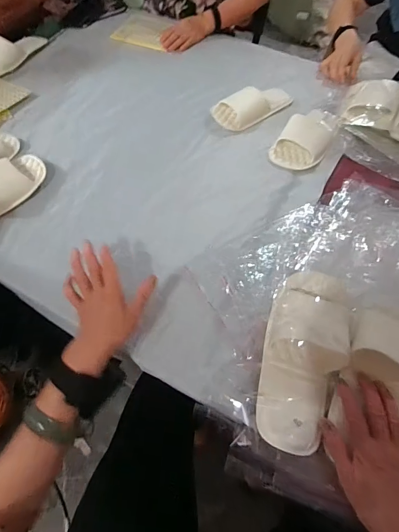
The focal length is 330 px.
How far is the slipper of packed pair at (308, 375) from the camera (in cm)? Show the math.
Opposite edges: (319, 272), (292, 455)
Real size ≈ 24.7 cm
Size in the image = √((319 − 292)² + (455 − 272)²) = 185 px
Depth = focal length × real size ÷ size in the image = 330 × 24.7 ÷ 185 = 44.1 cm
